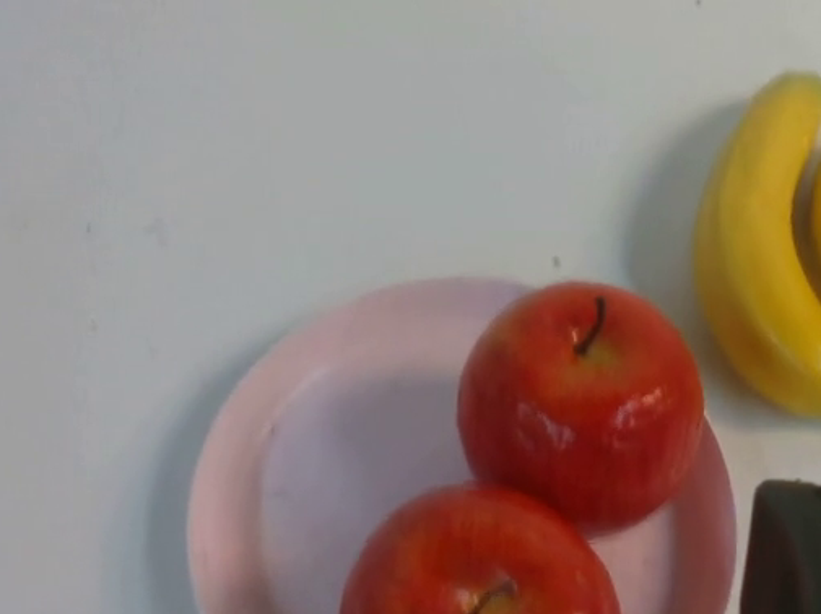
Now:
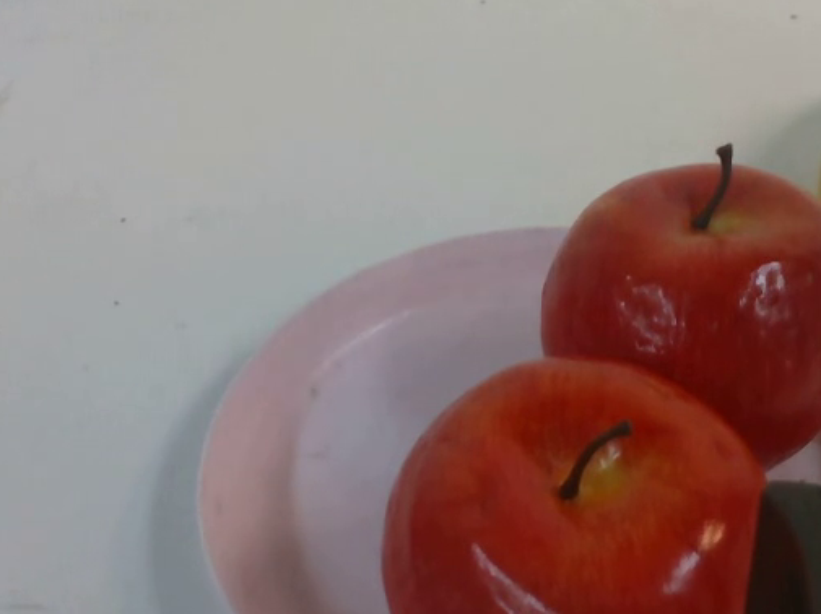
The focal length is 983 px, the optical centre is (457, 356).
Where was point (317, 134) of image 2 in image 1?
[256, 138]
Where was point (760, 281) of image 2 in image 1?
[619, 420]
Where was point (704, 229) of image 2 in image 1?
[582, 360]
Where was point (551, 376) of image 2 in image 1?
[461, 521]
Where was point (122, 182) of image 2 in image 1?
[78, 194]
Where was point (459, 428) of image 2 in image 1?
[393, 562]
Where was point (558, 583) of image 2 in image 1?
out of view
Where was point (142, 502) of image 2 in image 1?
[137, 538]
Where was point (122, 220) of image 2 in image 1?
[84, 239]
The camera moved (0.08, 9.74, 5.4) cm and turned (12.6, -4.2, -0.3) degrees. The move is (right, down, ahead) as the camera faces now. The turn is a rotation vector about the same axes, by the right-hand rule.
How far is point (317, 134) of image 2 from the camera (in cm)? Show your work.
In image 1: (256, 138)
Lens distortion: small
With the camera's turn undone = (256, 138) rotated by (-12.6, 4.2, 0.3) degrees = (335, 358)
Shift in y = 358 - 134 = 224 px
Pixels from centre = 358 - 356 = 2 px
Depth = (focal length × move down - pixels from centre × move ahead) / shift = (983 × 9.74 - 2 × 5.4) / 224 = (9574.42 - 10.8) / 224 = 9563.62 / 224 = 42.7 cm
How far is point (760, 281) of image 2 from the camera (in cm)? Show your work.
In image 1: (619, 420)
Lens distortion: small
With the camera's turn undone = (619, 420) rotated by (-12.6, 4.2, 0.3) degrees = (702, 648)
Shift in y = 648 - 281 = 367 px
Pixels from centre = 648 - 356 = 292 px
Depth = (focal length × move down - pixels from centre × move ahead) / shift = (983 × 9.74 - 292 × 5.4) / 367 = (9574.42 - 1576.8) / 367 = 7997.62 / 367 = 21.8 cm
